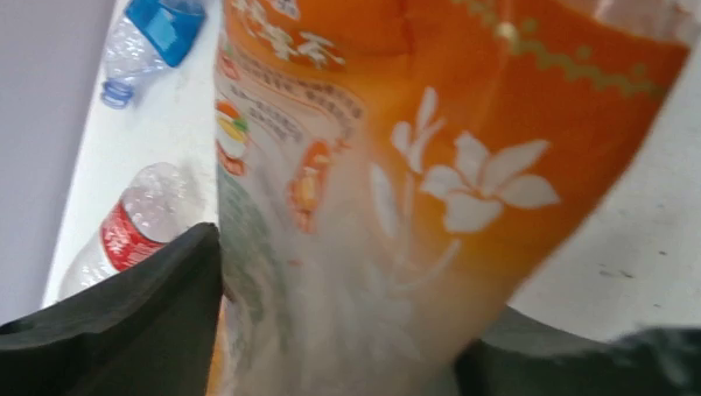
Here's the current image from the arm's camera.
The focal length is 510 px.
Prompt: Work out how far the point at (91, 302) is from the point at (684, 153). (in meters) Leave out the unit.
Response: 0.250

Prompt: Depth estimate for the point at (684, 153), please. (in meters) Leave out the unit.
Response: 0.236

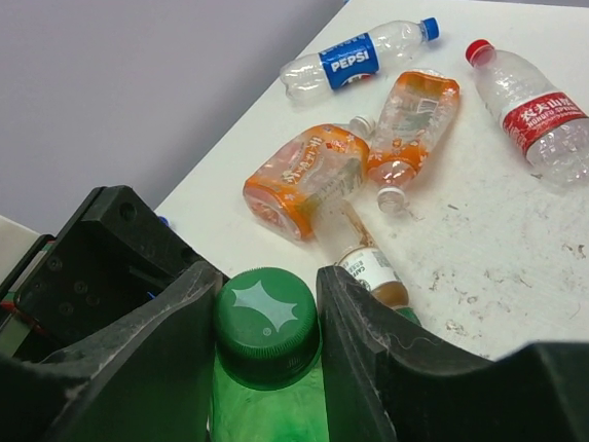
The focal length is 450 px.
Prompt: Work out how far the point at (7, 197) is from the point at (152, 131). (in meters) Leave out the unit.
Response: 0.223

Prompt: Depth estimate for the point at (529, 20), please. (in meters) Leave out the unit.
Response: 0.620

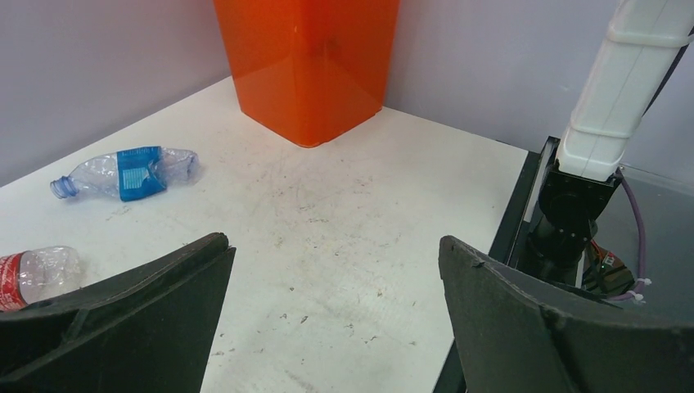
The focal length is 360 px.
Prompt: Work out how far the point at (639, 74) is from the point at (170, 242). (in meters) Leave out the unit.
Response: 0.557

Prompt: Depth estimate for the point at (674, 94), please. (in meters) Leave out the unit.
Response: 0.555

